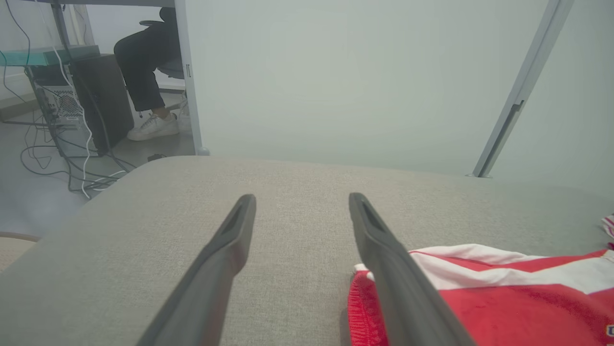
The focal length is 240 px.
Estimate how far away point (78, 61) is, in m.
0.91
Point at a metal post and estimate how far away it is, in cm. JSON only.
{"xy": [555, 25], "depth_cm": 61.3}
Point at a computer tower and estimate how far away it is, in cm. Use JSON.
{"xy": [94, 76], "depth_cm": 102.1}
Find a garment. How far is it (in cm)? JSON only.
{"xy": [146, 49], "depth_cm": 130.6}
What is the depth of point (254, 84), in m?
0.72
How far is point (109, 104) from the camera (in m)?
1.16
